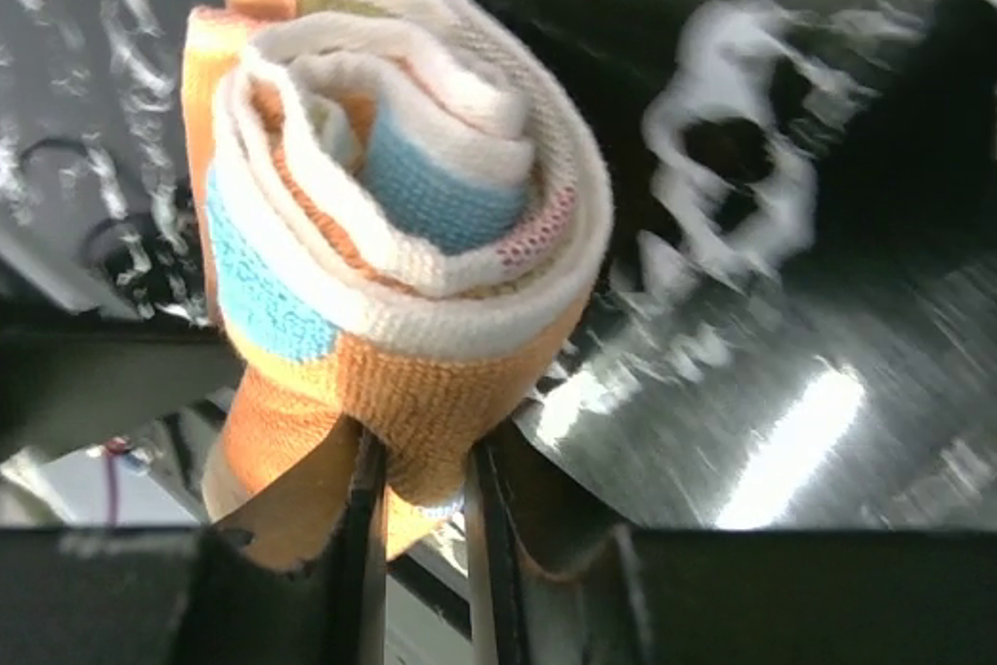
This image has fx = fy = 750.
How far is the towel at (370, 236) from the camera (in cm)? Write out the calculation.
Real size ~ 6.0 cm
Edges: (206, 252), (610, 214)
Size in the image = sqrt((610 - 206)**2 + (252 - 214)**2) = 406 px
Distance from the camera = focal length * real size / size in the image = 750 * 6.0 / 406 = 11.1 cm
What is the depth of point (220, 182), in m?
0.106
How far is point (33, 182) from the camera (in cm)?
31.1
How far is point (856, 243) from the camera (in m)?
0.106
